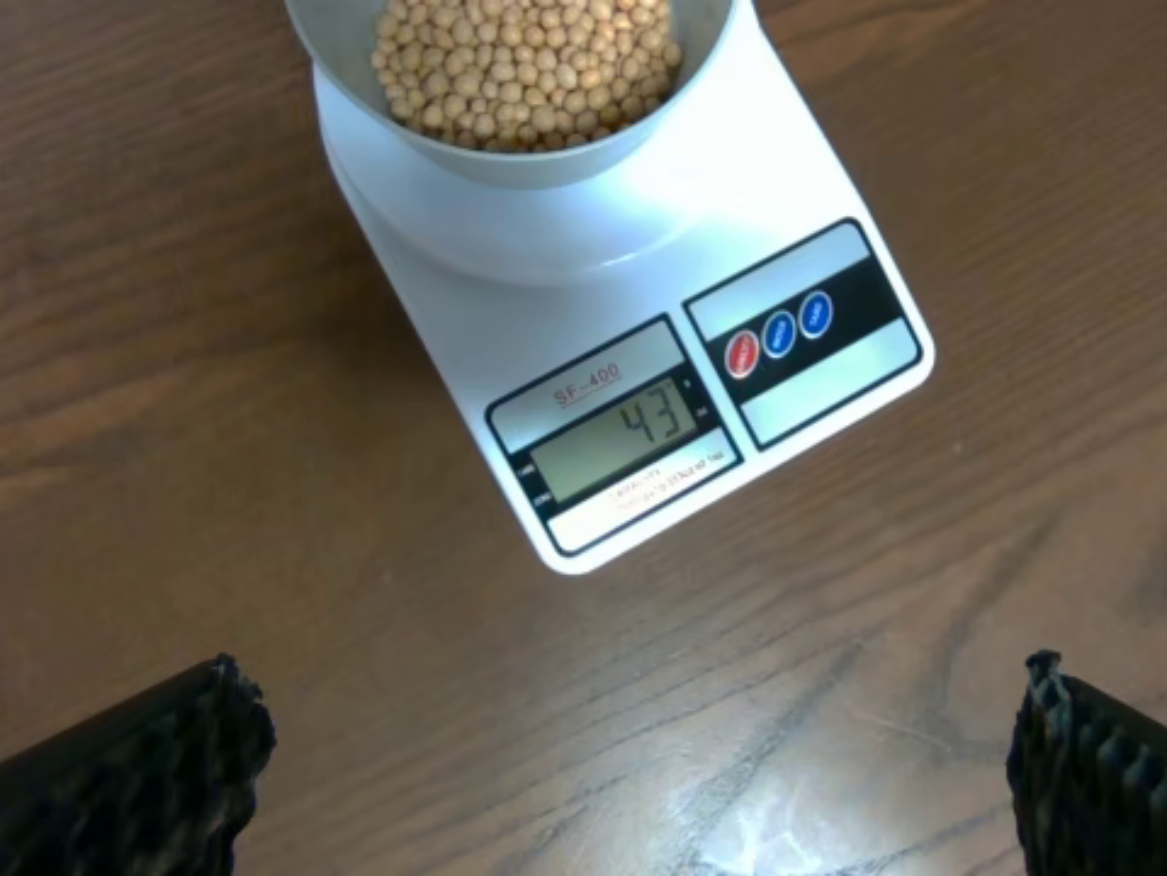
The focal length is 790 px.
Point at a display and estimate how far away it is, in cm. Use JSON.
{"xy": [647, 424], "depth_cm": 25.7}
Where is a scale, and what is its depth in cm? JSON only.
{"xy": [664, 315], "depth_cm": 25.9}
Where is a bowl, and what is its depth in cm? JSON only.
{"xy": [339, 40], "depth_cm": 21.4}
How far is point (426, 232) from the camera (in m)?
0.24
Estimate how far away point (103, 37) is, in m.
0.28
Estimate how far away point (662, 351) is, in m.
0.26
